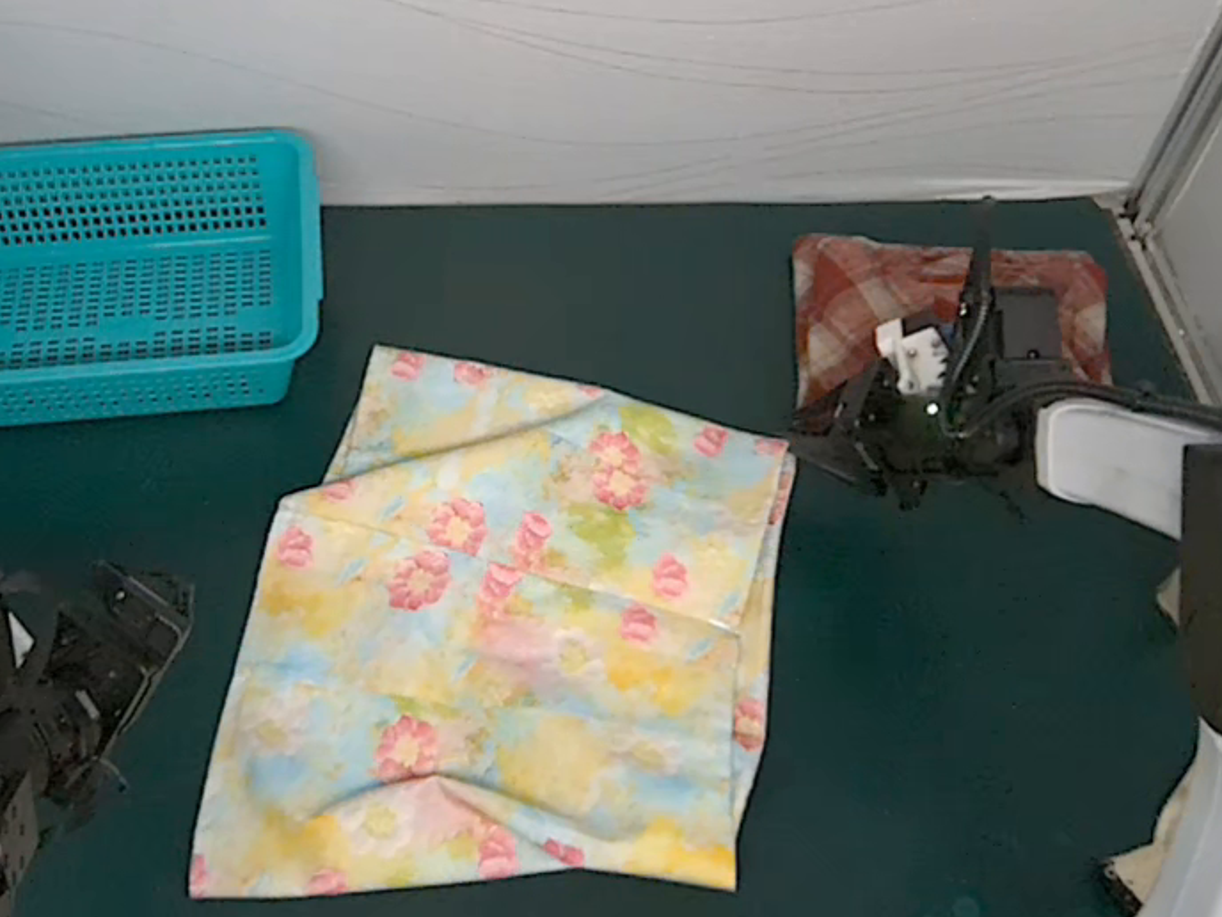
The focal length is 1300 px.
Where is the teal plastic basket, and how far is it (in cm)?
(166, 276), 118.8 cm
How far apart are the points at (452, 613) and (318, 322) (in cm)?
24.8
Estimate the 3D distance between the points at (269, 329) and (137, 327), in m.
0.117
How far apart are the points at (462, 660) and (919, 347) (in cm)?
41.2
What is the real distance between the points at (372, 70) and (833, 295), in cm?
44.6
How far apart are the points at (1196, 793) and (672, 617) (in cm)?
39.9
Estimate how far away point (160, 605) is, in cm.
72.1
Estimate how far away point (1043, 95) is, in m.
1.189
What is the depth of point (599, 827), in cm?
82.0
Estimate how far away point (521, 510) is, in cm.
99.2
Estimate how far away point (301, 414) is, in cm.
109.7
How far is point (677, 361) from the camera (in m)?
1.127
